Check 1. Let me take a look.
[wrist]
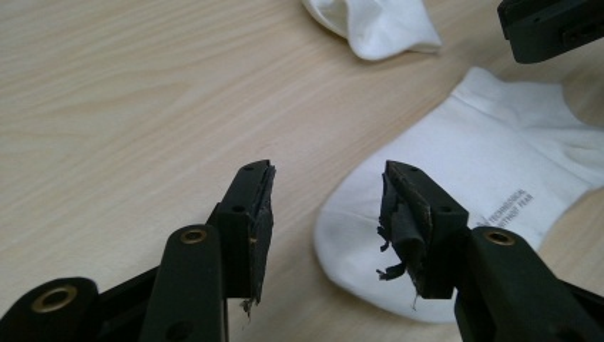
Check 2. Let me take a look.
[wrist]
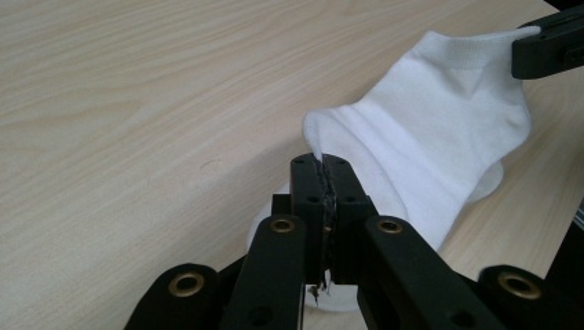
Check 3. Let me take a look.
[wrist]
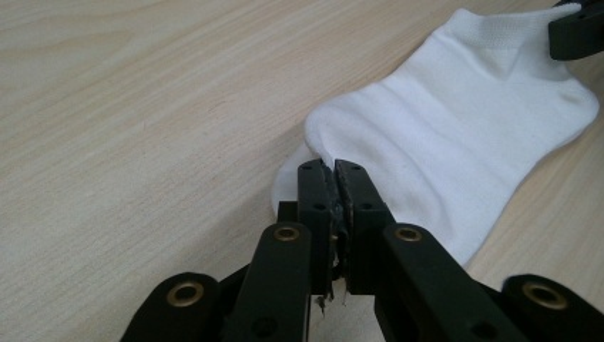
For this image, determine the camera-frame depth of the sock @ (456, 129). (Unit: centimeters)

14.7 cm

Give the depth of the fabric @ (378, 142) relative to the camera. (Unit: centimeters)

11.5 cm

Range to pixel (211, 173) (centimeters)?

12.7 cm

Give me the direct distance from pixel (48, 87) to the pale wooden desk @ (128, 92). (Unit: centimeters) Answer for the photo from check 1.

4.0 cm

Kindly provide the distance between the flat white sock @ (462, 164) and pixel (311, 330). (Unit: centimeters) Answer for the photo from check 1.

11.3 cm

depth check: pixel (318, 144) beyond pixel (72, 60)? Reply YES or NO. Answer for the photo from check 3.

NO

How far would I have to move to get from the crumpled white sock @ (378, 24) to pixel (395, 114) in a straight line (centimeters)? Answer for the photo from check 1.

6.9 cm

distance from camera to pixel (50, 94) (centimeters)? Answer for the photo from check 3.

12.9 cm

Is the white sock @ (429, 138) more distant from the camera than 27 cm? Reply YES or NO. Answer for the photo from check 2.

NO

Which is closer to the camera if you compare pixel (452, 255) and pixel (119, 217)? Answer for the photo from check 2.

pixel (119, 217)

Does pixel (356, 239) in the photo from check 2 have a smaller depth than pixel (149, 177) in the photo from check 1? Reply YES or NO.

YES

